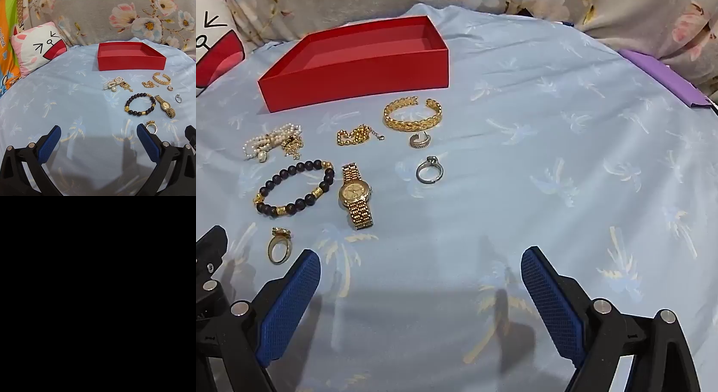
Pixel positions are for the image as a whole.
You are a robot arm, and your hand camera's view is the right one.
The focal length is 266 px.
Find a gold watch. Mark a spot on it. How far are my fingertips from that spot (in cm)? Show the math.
Where the fingertips would meet: at (423, 254), depth ≈ 12.9 cm
Gold watch: at (357, 197), depth ≈ 18.0 cm
Forward = object depth - fingertip depth = 18.0 - 12.9 = 5.1 cm
Right of the fingertips ≈ -4.6 cm
Down from the fingertips ≈ -2.5 cm
Total distance = √(forward² + right² + down²) = √(5.1² + (-4.6)² + (-2.5)²) = 7.3 cm
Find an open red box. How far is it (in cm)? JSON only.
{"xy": [356, 79], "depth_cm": 28.9}
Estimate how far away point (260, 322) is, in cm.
6.2
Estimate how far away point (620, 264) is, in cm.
12.7
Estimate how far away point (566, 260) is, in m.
0.137
